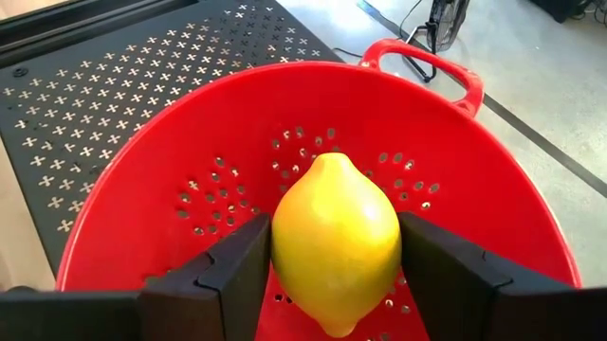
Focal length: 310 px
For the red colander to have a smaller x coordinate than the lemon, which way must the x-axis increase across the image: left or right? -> right
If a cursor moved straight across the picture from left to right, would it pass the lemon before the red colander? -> no
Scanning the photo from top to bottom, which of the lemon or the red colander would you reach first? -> the red colander
